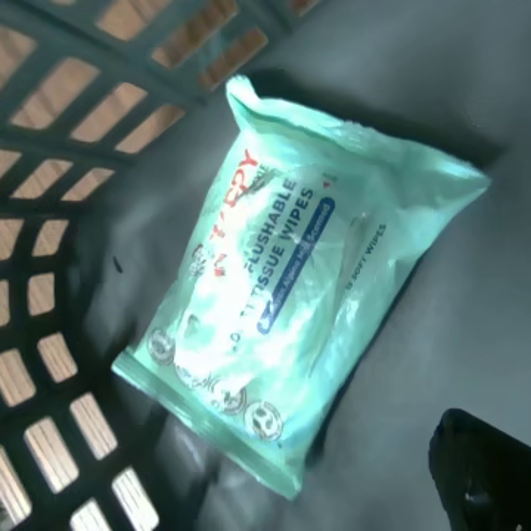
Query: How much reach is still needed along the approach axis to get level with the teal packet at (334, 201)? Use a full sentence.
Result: The forward distance from the fingertips along the tool axis to the teal packet is 63 millimetres.
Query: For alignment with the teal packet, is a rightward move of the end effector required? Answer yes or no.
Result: Yes.
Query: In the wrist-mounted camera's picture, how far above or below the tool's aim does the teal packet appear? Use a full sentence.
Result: Seen from the wrist camera, the teal packet sits off the gripper axis vertically, at 28 millimetres up.
